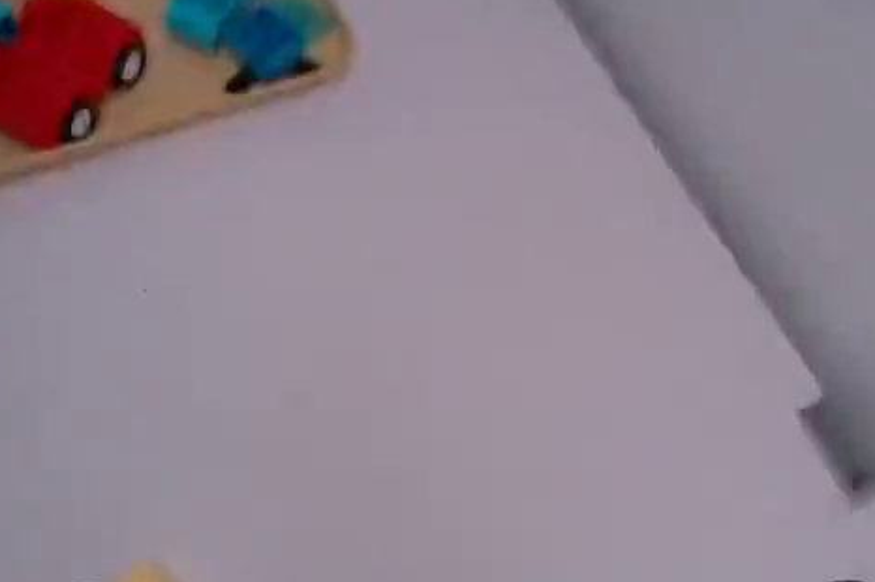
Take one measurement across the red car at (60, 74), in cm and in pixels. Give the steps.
Actual size ≈ 5.8 cm
Endpoints: (12, 32), (98, 108)
Apparent size = √((98 − 12)² + (108 − 32)²) = 115 px
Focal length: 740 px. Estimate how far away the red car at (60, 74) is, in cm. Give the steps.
Depth = focal length × actual size ÷ apparent size = 740 × 5.8 ÷ 115 = 37.3 cm
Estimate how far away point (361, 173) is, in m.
0.447
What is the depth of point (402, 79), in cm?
48.1
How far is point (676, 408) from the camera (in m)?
0.440
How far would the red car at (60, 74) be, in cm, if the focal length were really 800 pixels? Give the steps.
Depth = focal length × actual size ÷ apparent size = 800 × 5.8 ÷ 115 = 40.3 cm
